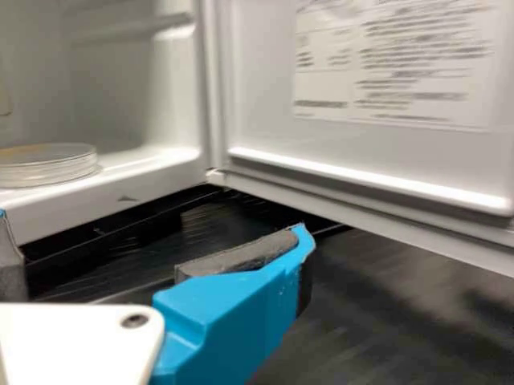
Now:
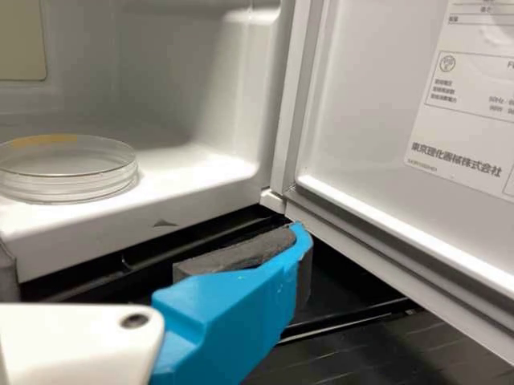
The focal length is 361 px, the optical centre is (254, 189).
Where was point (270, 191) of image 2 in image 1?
[214, 170]
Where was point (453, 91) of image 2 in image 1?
[310, 58]
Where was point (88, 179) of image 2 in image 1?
[59, 166]
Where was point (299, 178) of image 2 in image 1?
[231, 150]
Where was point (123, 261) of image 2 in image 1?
[95, 229]
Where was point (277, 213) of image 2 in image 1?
[223, 186]
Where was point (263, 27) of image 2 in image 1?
[183, 40]
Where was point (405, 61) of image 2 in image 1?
[280, 45]
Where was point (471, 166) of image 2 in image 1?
[331, 106]
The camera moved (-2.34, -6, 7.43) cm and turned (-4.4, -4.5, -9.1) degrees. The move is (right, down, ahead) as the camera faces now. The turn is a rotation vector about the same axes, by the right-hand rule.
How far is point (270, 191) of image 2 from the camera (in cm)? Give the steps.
In image 1: (214, 170)
Lens distortion: small
Corrected for the turn = (214, 170) rotated by (4.4, 4.5, 9.1) degrees = (248, 138)
Parallax in y = 138 - 191 = -53 px
Pixels from centre = 138 - 189 = -51 px
Depth = (focal length · move down - pixels from centre · move ahead) / parallax = (361 · (-6) - (-51) · 7.43) / (-53) = (-2166 - (-378.93)) / (-53) = -1787.07 / (-53) = 33.7 cm
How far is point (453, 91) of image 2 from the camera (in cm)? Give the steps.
In image 1: (310, 58)
Lens distortion: small
Corrected for the turn = (310, 58) rotated by (4.4, 4.5, 9.1) degrees = (365, 37)
Parallax in x = 365 - 453 = -88 px
Pixels from centre = 365 - 254 = 111 px
Depth = (focal length · move right - pixels from centre · move ahead) / parallax = (361 · (-2.34) - 111 · 7.43) / (-88) = (-844.74 - 824.73) / (-88) = -1669.47 / (-88) = 19.0 cm
